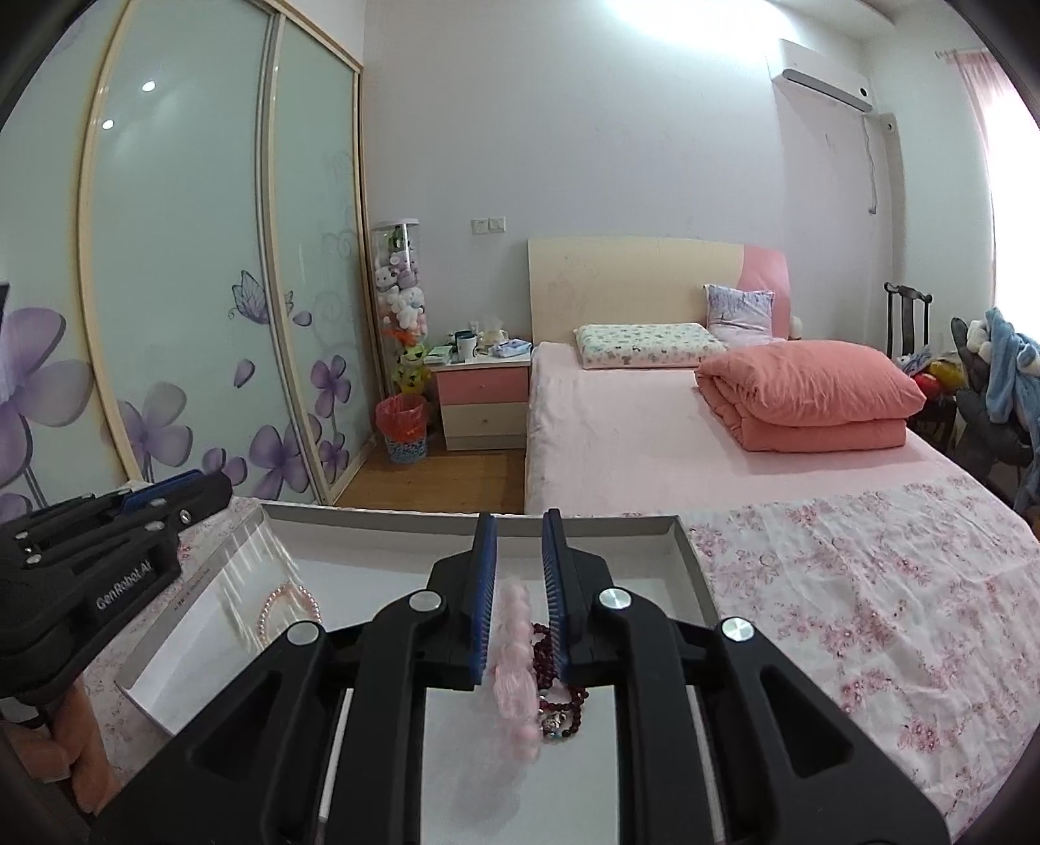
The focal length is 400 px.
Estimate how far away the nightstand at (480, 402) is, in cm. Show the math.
Physical span ≈ 46.1 cm
Edges: (479, 355), (482, 448)
Span in pixels = √((482 − 479)² + (448 − 355)²) = 93 px
Distance = focal length × physical span / span in pixels = 400 × 46.1 / 93 = 198.3 cm
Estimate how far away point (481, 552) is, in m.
0.098
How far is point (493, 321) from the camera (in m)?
2.089
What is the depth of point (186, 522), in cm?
11.0
